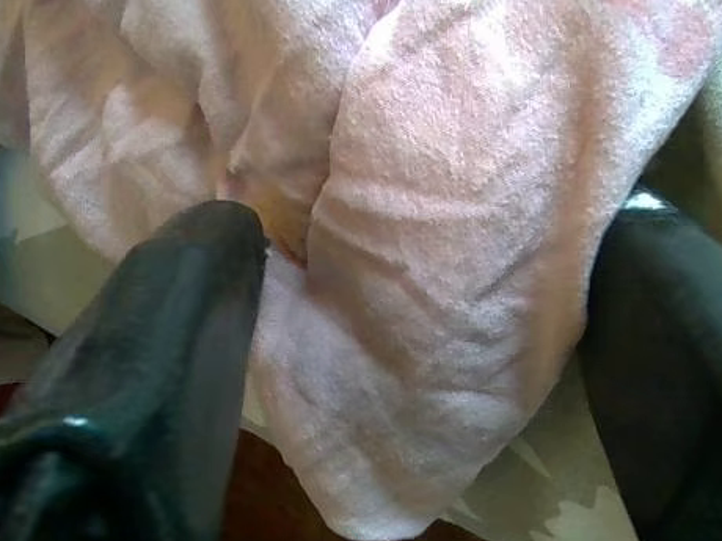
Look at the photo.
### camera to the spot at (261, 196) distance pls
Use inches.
3.9

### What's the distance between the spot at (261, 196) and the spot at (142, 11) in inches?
1.4

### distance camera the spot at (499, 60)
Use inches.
2.9

